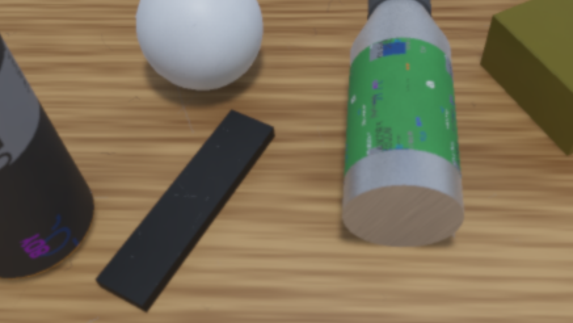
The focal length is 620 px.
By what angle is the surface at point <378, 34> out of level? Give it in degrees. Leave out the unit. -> 29
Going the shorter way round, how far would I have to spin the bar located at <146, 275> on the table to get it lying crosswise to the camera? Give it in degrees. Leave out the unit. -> 60
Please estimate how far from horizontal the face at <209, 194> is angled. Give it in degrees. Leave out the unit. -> 0
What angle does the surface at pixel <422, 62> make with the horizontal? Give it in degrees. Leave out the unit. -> 18
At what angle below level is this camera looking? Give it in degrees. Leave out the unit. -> 54
